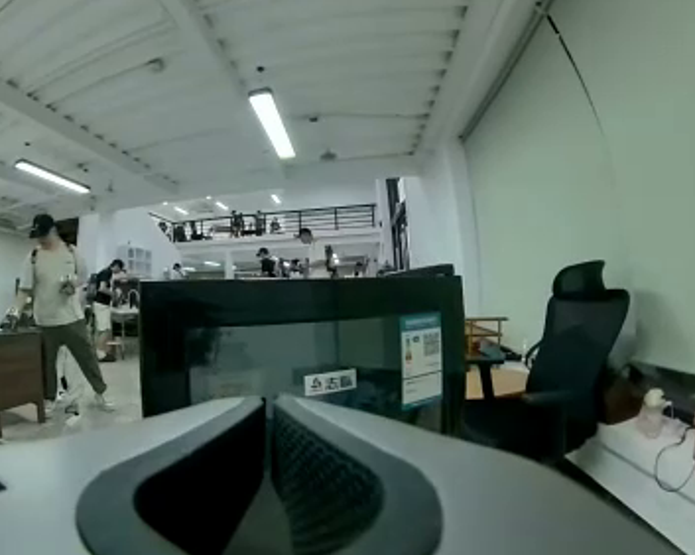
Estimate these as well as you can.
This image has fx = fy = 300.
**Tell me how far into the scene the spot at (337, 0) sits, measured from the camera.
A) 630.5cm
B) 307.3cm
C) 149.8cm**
C

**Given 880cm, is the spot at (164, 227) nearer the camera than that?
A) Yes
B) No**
A

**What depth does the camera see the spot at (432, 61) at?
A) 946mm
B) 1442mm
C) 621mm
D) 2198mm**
D

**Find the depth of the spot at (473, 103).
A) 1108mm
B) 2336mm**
B

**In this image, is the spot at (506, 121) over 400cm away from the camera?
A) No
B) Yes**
A

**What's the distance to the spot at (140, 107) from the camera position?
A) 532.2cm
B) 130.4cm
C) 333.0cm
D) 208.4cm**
D

